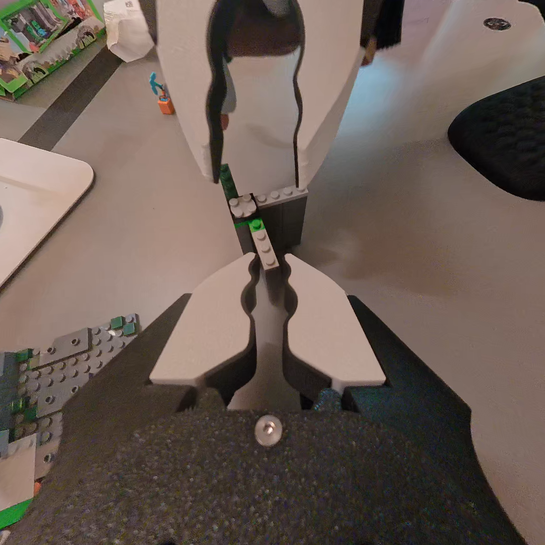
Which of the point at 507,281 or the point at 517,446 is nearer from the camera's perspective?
the point at 517,446

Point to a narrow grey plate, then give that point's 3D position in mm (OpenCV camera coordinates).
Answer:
(265,250), at (-4, -12, 122)

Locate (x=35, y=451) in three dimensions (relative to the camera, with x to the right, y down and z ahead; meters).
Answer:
(-0.143, 0.108, 0.138)

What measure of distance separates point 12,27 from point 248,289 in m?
0.456

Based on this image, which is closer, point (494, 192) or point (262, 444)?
point (262, 444)

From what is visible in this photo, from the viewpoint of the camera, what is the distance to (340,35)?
0.281 ft

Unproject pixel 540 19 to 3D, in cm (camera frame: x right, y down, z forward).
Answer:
(38.3, -36.1, 32.6)

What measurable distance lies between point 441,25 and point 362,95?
20.7cm

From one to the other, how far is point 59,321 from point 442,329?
0.287m

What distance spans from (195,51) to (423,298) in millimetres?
201

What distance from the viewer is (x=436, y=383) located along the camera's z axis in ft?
0.208

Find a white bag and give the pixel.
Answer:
[127,32]

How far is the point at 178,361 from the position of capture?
0.219 feet

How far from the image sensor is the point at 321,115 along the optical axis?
3.80 inches

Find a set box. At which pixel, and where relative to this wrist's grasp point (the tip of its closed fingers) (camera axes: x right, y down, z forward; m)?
[35,44], offset (-0.300, -0.280, 0.147)

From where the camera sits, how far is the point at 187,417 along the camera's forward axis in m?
0.050

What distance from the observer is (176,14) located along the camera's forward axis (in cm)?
8.9

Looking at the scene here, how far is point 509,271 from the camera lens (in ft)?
0.591

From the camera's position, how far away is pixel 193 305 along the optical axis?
87mm

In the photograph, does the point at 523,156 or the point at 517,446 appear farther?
the point at 523,156
